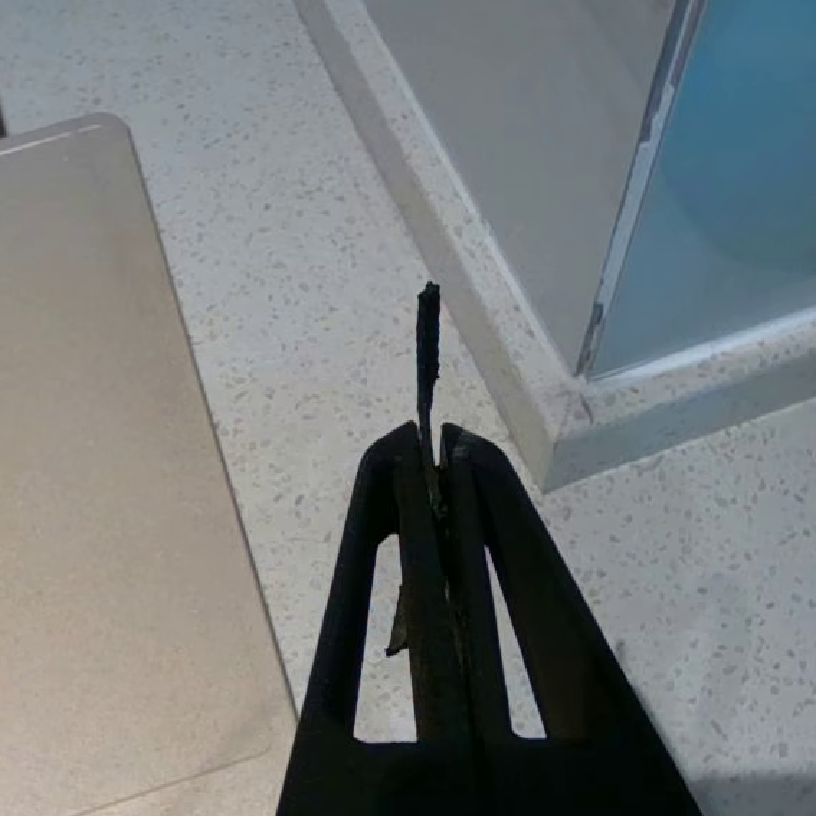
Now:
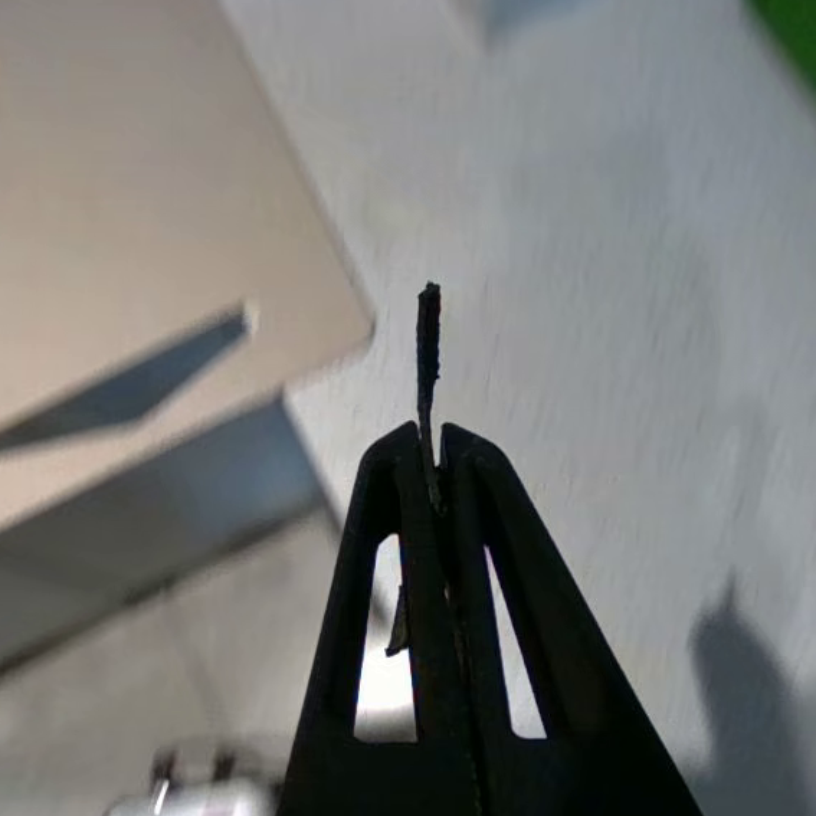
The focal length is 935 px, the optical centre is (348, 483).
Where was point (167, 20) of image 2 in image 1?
[124, 379]
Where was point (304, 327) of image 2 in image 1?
out of view
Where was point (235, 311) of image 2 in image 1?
out of view
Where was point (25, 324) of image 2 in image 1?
out of view
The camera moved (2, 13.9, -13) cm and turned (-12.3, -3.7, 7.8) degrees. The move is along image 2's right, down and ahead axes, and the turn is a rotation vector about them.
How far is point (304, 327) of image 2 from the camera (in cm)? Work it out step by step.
Same point in image 1: out of view, so can't triangulate
Depth: about 44.7 cm
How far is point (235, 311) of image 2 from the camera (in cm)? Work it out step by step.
Same point in image 1: out of view, so can't triangulate
Depth: about 45.7 cm
